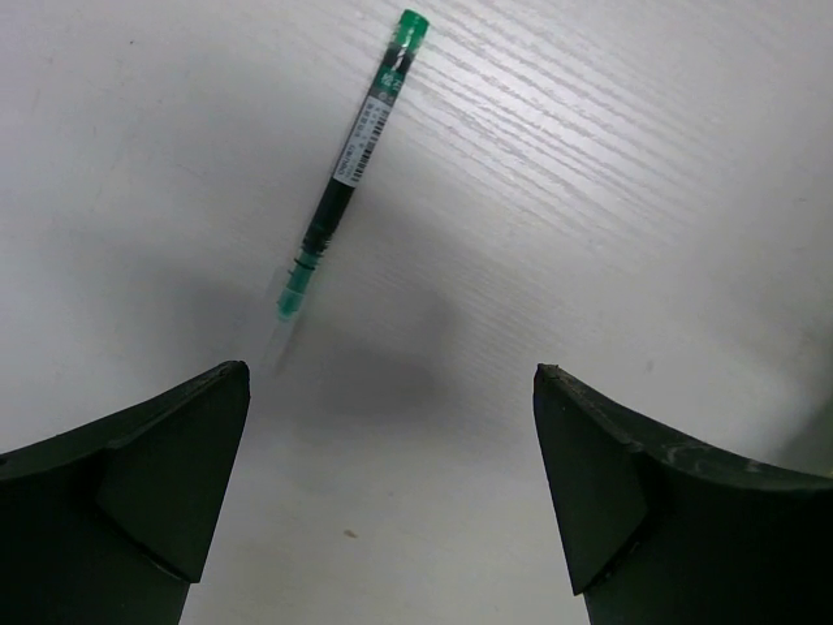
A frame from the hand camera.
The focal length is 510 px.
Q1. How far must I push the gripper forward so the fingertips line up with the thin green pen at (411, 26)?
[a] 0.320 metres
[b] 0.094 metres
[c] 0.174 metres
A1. [b] 0.094 metres

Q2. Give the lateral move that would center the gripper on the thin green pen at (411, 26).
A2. Right by 0.006 metres

